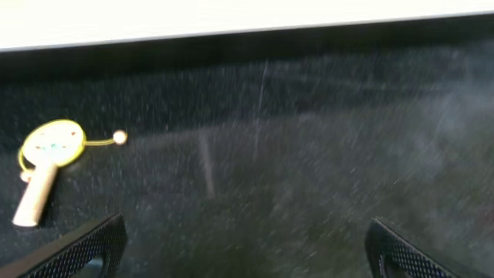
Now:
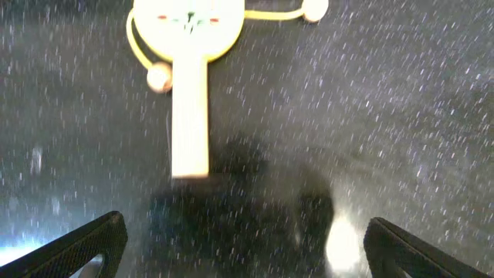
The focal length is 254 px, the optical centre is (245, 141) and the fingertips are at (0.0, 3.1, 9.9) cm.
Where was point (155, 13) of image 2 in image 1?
[34, 145]
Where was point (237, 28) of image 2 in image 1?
[76, 150]
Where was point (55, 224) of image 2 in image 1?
out of view
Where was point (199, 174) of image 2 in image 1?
[32, 224]
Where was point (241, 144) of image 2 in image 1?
[68, 209]
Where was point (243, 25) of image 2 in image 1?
[85, 149]
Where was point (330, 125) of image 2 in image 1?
[122, 194]
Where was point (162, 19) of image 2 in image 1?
[38, 148]
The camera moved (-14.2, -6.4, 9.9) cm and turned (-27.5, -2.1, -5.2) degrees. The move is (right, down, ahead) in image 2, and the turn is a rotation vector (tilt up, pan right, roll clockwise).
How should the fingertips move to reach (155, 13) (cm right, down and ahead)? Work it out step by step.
In image 1: (34, 145)
Lens distortion: small
With the camera's turn undone = (34, 145) rotated by (27.5, 2.1, 5.2) degrees = (29, -6)
Shift in x = 29 - 155 = -126 px
Pixels from centre = 29 - 245 = -216 px
Depth = (focal length · move right - pixels from centre · move ahead) / shift = (254 · (-14.2) - (-216) · 9.9) / (-126) = (-3606.8 - (-2138.4)) / (-126) = -1468.4 / (-126) = 11.7 cm
Right of the camera = (x - centre x) · depth / focal length = (155 - 245) · 11.7 / 254 = -4.1 cm
Down from the camera = (y - centre y) · depth / focal length = (13 - 141) · 11.7 / 254 = -5.9 cm
From the fingertips = (right, down, depth) - fingertips = (-4.1, -5.9, 11.7) - (0.0, 3.1, 9.9) = (-4.1, -9.0, 1.8) cm
If I closed now, would that point be between the fingertips? no
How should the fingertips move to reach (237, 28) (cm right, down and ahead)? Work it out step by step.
In image 1: (76, 150)
Lens distortion: small
With the camera's turn undone = (76, 150) rotated by (27.5, 2.1, 5.2) degrees = (76, 4)
Shift in x = 76 - 237 = -161 px
Pixels from centre = 76 - 245 = -169 px
Depth = (focal length · move right - pixels from centre · move ahead) / shift = (254 · (-14.2) - (-169) · 9.9) / (-161) = (-3606.8 - (-1673.1)) / (-161) = -1933.7 / (-161) = 12.0 cm
Right of the camera = (x - centre x) · depth / focal length = (237 - 245) · 12.0 / 254 = -0.4 cm
Down from the camera = (y - centre y) · depth / focal length = (28 - 141) · 12.0 / 254 = -5.3 cm
From the fingertips = (right, down, depth) - fingertips = (-0.4, -5.3, 12.0) - (0.0, 3.1, 9.9) = (-0.4, -8.4, 2.1) cm
If I closed now, would that point be between the fingertips? no
